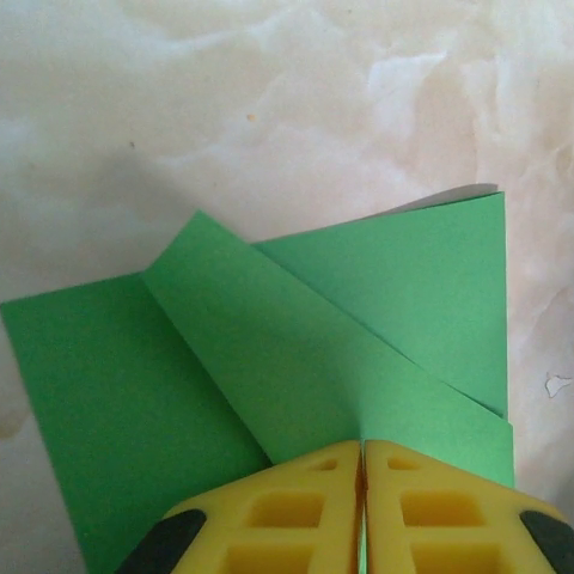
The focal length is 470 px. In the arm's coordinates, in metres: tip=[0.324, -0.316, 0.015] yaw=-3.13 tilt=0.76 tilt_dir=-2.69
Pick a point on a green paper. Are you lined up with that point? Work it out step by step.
Green paper: at (142, 435)
Going straight down, the gripper lands at: (354, 458)
Error right in the picture ≈ -0.039 m
Error up in the picture ≈ 0.016 m
Picture right, in the arm's axes = (cos(yaw), sin(yaw)) = (cos(-3.13), sin(-3.13)) = (-1.000, -0.012)
Picture up, in the arm's axes = (-sin(yaw), cos(yaw)) = (0.012, -1.000)
Move = error right × picture right + error up × picture up = -0.039 × (-1.000, -0.012) + 0.016 × (0.012, -1.000) = (0.039, -0.016) m
New position = tip + move = (0.324, -0.316) + (0.039, -0.016) = (0.363, -0.332) m
Length of the move = √(0.039² + (-0.016)²) = 0.042 m
Lined up (within 0.02 m)? 0.042 ≥ 0.02, so no
